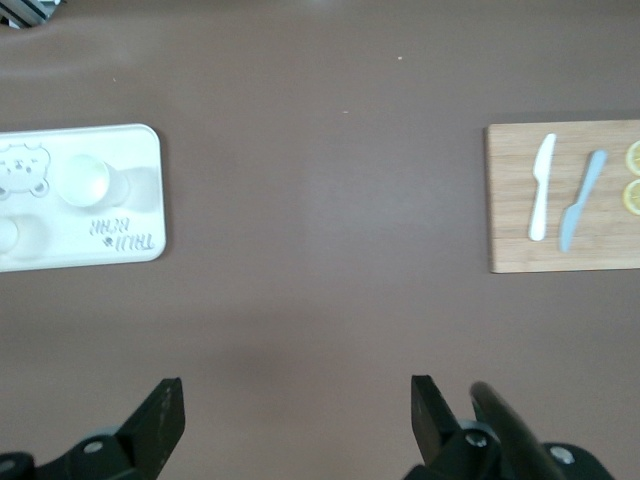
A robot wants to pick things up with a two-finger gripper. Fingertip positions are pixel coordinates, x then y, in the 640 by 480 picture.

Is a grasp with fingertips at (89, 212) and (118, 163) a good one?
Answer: Yes

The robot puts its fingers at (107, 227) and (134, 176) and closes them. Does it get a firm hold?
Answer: No

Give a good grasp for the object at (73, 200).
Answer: [[90, 212], [107, 157]]

